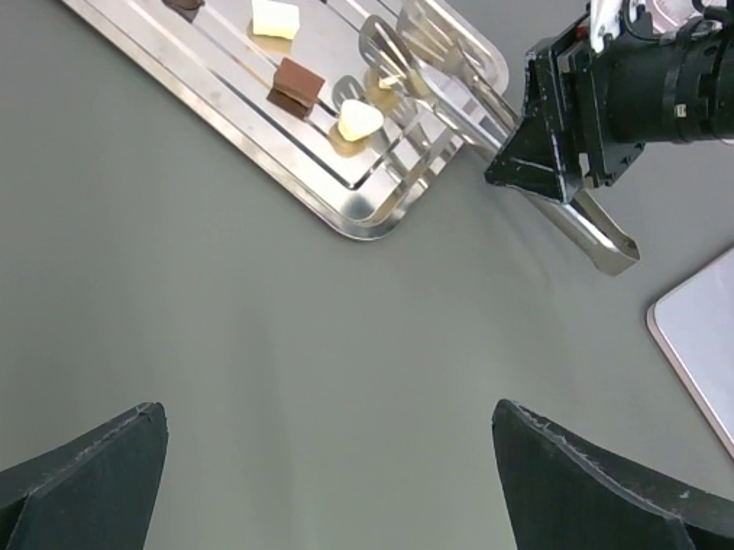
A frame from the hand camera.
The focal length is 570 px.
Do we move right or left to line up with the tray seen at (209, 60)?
left
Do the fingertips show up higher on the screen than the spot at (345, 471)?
yes
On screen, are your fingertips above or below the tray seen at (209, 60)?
below
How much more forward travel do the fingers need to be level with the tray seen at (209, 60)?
35.4 centimeters
